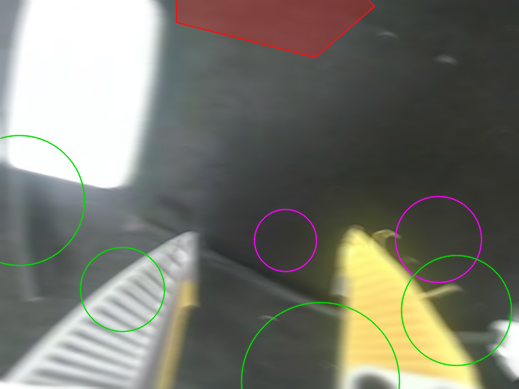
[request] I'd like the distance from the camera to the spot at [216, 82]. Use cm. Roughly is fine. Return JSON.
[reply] {"result_cm": 13}
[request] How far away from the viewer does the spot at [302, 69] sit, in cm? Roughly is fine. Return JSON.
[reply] {"result_cm": 13}
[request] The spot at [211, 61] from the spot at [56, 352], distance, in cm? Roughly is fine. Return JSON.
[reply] {"result_cm": 9}
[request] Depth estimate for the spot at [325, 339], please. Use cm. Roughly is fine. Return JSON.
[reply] {"result_cm": 16}
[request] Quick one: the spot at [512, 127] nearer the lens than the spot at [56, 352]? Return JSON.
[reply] {"result": false}
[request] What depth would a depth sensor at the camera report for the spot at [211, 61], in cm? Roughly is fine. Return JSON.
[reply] {"result_cm": 13}
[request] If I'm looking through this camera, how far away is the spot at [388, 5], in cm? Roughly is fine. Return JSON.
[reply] {"result_cm": 13}
